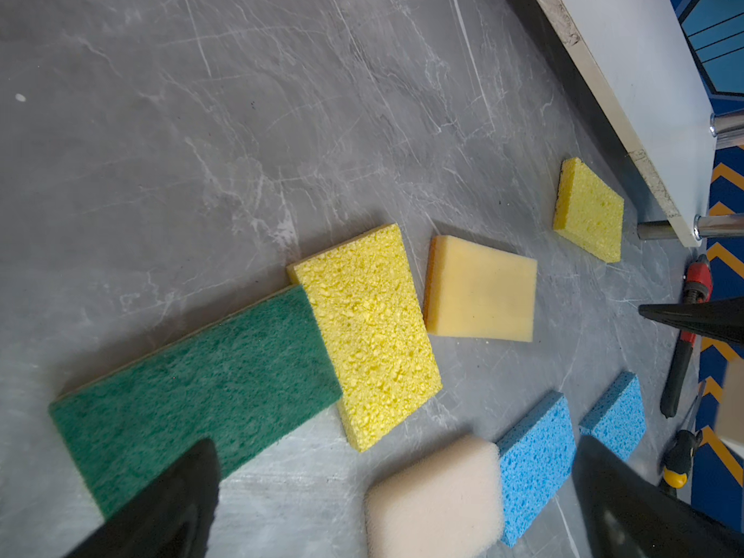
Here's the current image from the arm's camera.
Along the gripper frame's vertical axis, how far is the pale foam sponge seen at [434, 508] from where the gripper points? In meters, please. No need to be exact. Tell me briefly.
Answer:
Shift 0.17 m down.
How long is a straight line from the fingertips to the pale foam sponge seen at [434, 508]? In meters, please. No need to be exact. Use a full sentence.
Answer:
The gap between the jaw tips and the pale foam sponge seen at [434, 508] is about 0.19 m.
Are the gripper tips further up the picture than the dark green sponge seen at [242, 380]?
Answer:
No.
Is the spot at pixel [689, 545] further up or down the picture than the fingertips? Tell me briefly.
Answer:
The spot at pixel [689, 545] is further down in the picture.
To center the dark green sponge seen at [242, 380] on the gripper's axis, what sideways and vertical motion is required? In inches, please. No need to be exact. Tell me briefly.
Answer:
Move 3 in left and 2 in down.
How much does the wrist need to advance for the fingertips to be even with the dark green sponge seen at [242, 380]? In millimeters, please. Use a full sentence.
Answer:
The along-axis distance from the fingertips to the dark green sponge seen at [242, 380] works out to 75 mm.
